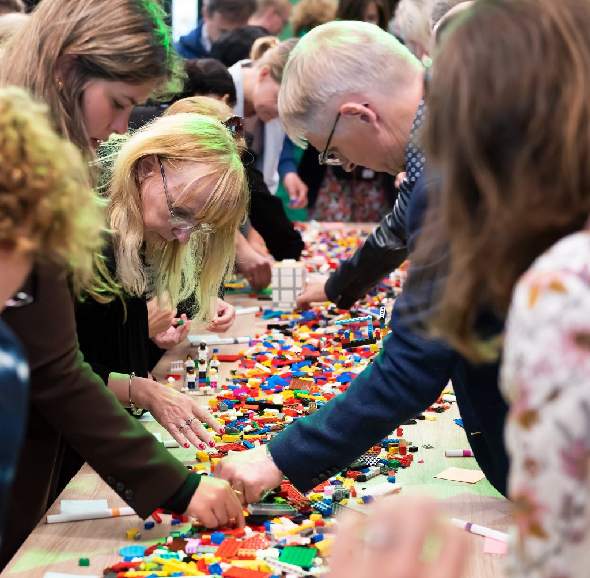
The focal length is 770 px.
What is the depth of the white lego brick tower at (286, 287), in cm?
321.5
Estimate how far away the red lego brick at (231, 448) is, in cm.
188.7
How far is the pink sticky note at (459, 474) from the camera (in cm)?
175.1
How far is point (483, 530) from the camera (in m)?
1.496
